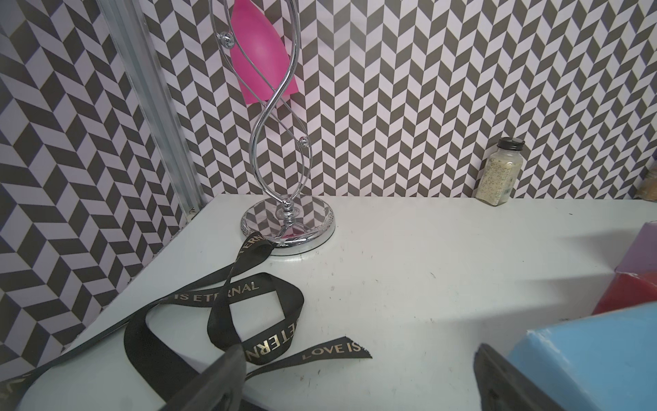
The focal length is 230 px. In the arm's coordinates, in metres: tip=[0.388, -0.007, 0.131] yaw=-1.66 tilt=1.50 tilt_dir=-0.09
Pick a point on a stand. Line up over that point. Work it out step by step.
Stand: pixel (287, 227)
Where the gripper would land: below the picture
Gap right in the picture ~ -0.079 m
Gap up in the picture ~ 0.235 m
Picture right, in the arm's axes = (cos(yaw), sin(yaw)) = (cos(-1.66), sin(-1.66)) = (-0.089, -0.996)
Picture up, in the arm's axes = (-sin(yaw), cos(yaw)) = (0.996, -0.089)
Move = gap right * picture right + gap up * picture up = -0.079 * (-0.089, -0.996) + 0.235 * (0.996, -0.089) = (0.241, 0.058) m
New position = tip + move = (0.388, -0.007) + (0.241, 0.058) = (0.629, 0.051) m
Distance to move = sqrt(0.241**2 + 0.058**2) = 0.248 m
Lined up before moving (within 0.02 m)? 0.248 >= 0.02, so no
